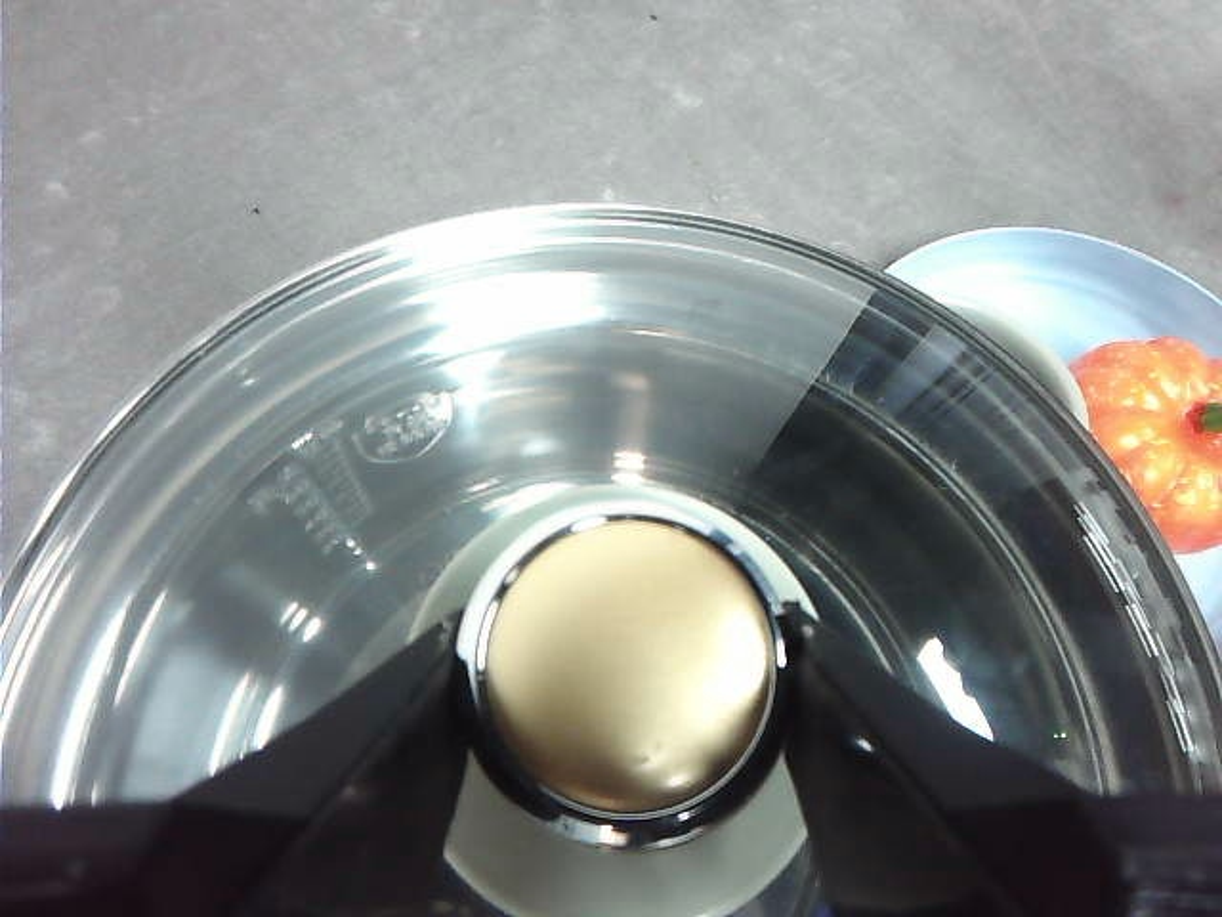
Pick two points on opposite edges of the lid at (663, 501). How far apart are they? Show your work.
Actual size ≈ 22.2 cm
Endpoints: (50, 509), (1131, 495)
Size in the image = sqrt((1131 - 50)^2 + (509 - 495)^2) = 1081 px
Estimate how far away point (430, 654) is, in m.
0.112
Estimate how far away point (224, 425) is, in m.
0.193
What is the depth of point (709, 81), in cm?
44.7
